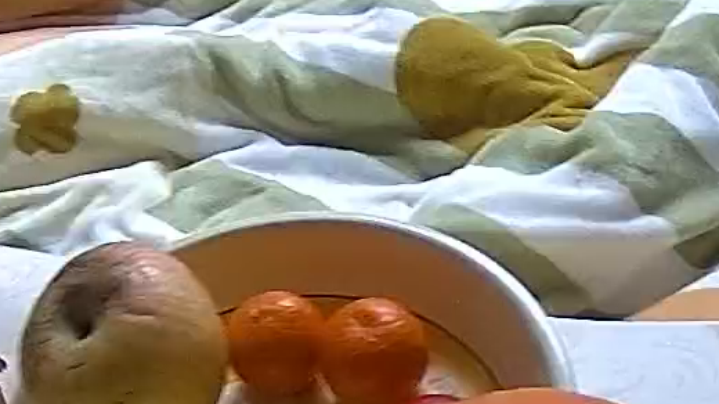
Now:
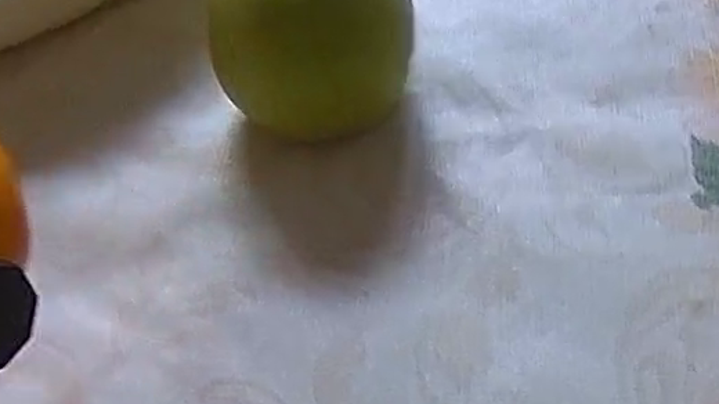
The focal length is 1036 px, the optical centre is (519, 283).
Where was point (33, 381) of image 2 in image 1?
out of view
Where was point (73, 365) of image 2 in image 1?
out of view
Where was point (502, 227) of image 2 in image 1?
out of view
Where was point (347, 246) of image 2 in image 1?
out of view
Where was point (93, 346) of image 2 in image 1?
out of view
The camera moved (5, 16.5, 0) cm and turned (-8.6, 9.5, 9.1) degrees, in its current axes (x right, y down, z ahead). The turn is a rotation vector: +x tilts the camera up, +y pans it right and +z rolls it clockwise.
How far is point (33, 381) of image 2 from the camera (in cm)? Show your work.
In image 1: out of view, so can't triangulate
Depth by eye ≈ 21.3 cm
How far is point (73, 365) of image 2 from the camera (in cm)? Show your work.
In image 1: out of view, so can't triangulate
Depth by eye ≈ 21.5 cm
